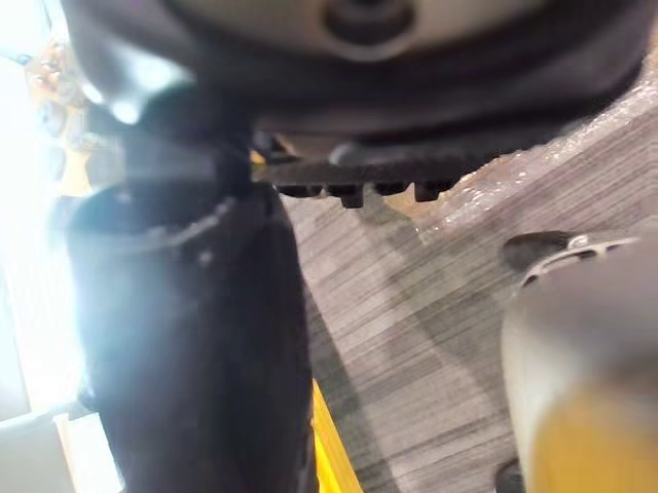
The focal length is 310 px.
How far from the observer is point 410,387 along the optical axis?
626mm

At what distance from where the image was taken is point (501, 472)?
553 millimetres

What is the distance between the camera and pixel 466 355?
22.79 inches

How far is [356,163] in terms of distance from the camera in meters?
0.06

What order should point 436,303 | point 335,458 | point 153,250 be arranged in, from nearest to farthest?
point 153,250 < point 335,458 < point 436,303

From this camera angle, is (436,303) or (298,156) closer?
(298,156)

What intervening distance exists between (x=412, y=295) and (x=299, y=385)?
1.939 ft

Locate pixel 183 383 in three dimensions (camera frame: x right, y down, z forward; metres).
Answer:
(-0.018, 0.016, 0.038)

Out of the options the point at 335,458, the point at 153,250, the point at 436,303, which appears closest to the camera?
the point at 153,250

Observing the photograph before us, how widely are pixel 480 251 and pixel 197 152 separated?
1.928 feet

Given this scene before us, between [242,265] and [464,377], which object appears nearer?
[242,265]

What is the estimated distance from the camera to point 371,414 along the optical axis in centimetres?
66.3

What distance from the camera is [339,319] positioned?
0.69 meters

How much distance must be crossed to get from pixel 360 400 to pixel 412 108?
71.3 centimetres

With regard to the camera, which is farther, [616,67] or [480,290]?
[480,290]

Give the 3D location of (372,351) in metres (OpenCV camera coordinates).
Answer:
(0.079, 0.213, 0.657)

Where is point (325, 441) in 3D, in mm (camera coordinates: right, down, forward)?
(-16, 294, 481)

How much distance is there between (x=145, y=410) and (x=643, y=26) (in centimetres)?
8.8

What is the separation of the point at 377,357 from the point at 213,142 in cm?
66.0

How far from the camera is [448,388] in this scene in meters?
0.59

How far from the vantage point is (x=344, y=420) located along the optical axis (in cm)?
69.0

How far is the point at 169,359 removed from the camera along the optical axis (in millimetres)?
37

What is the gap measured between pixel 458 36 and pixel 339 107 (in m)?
0.02
